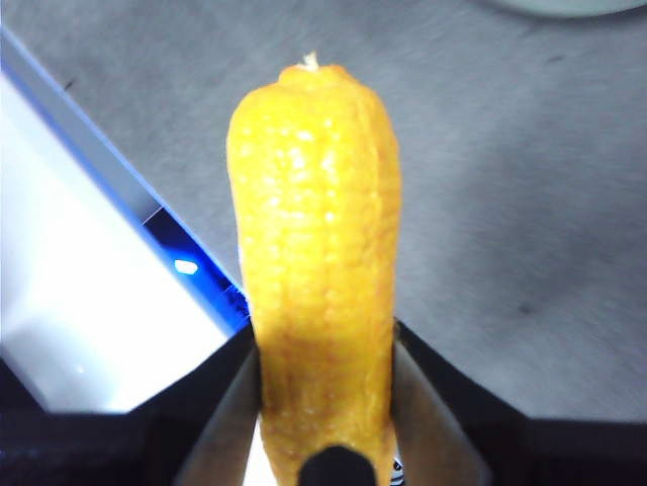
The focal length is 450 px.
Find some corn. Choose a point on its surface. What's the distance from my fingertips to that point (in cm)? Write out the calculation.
Where the fingertips would meet: pixel (331, 329), depth ≈ 13.4 cm
Corn: pixel (314, 273), depth ≈ 9.7 cm
Forward = object depth - fingertip depth = 9.7 - 13.4 = -3.7 cm
Right of the fingertips ≈ -0.3 cm
Down from the fingertips ≈ -1.9 cm
Total distance = √(forward² + right² + down²) = √((-3.7)² + (-0.3)² + (-1.9)²) = 4.2 cm
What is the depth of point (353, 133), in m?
0.09
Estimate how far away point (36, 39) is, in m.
0.33
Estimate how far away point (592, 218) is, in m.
0.30
